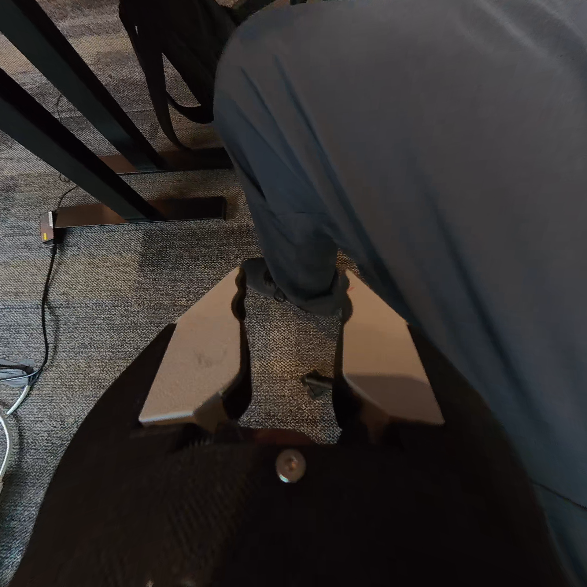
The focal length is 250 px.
Q1. The dark shoe near <263, 279> is how far from the camera (inches)?
A1. 26.0 in

Q2. Camera-to-grey carpet near <127, 301> range (inches)?
A2. 29.3 in

Q3. Tell me the distance between the grey carpet near <127, 301> and the point at <151, 157>. In inches, please.
A3. 18.4 in

Q4. How much distance separates the camera from the point at <352, 190> (inches)?
A4. 5.3 in

Q5. Camera distance of the point at <79, 463> (inches)?
A5. 2.1 in

Q6. How far away does the point at <331, 41> sit from the point where this was shot (inches)?
A6. 5.2 in

Q7. Can you tell how far the point at <151, 157> is from the camera (inches)?
A7. 31.1 in

